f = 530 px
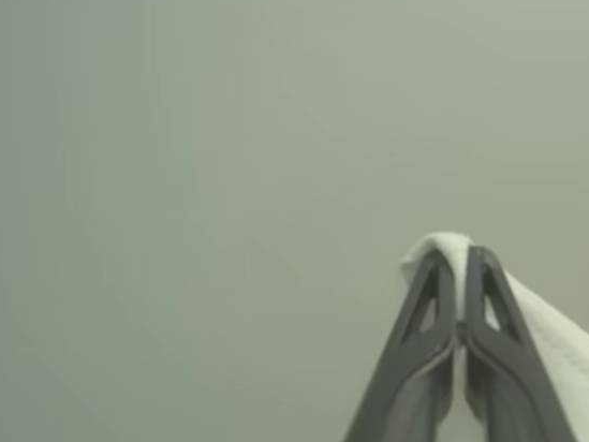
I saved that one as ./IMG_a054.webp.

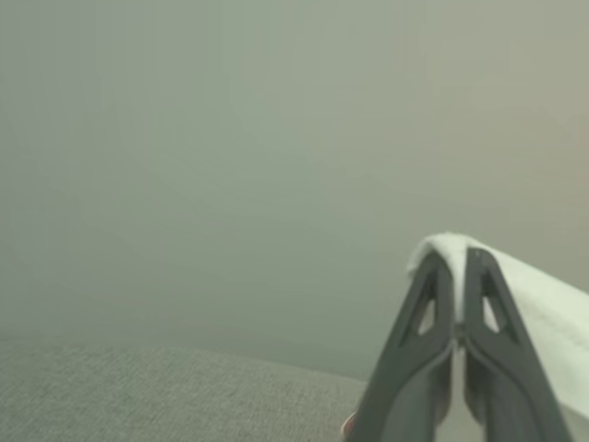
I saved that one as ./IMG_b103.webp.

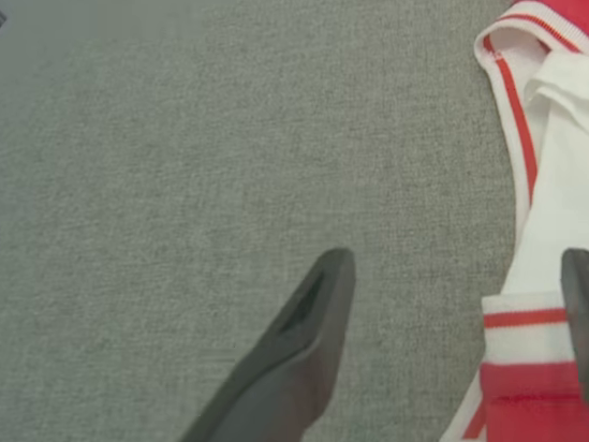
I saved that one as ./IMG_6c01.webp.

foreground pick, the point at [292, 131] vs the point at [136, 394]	The point at [136, 394].
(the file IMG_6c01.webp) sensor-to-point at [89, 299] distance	19.6cm.
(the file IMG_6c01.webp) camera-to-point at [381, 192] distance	17.1cm.
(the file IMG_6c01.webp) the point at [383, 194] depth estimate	17.0cm.
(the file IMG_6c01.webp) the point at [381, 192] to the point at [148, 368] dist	8.9cm.
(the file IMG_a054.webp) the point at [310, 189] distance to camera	45.7cm.
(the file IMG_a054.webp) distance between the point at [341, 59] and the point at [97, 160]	21.5cm.
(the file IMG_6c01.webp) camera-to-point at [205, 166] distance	20.9cm.
